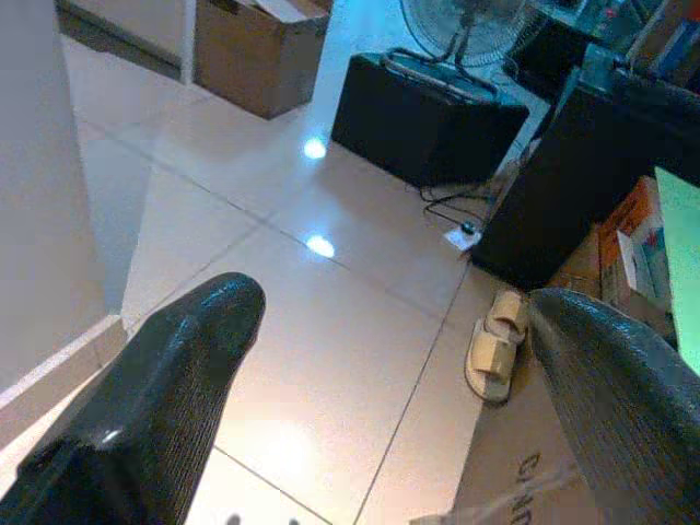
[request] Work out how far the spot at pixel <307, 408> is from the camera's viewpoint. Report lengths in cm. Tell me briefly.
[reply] Estimated at 81.3 cm.
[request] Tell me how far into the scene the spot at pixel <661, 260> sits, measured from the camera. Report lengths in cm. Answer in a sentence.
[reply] The depth is 48.8 cm.
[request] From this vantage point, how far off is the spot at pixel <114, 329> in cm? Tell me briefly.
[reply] Around 74.4 cm.
